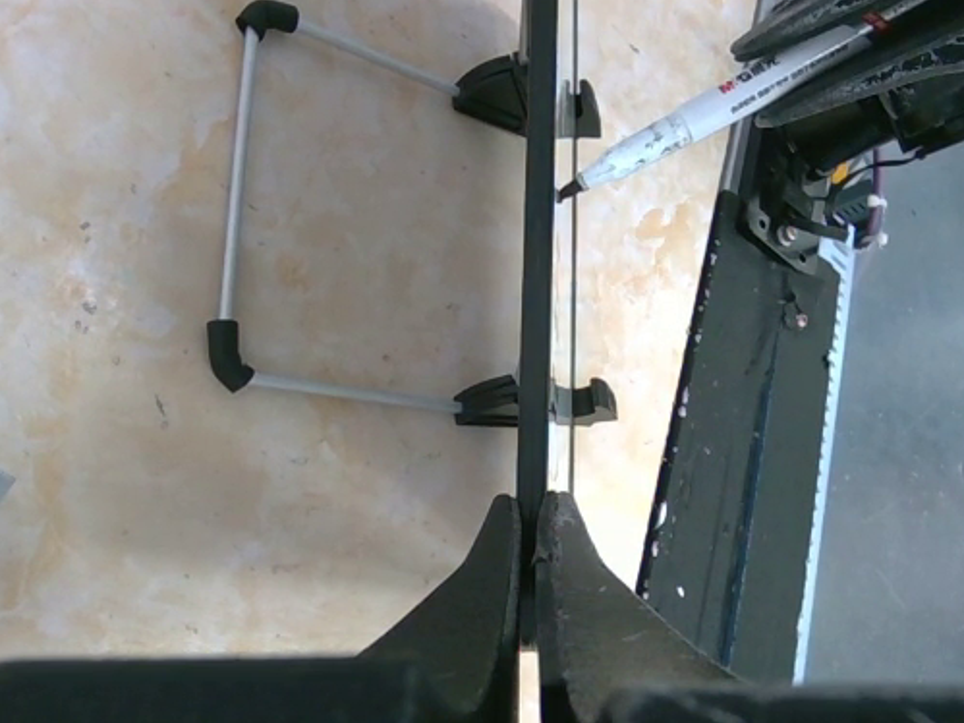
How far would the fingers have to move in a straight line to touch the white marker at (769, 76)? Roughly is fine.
About 12 cm.

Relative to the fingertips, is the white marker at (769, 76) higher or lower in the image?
Higher.

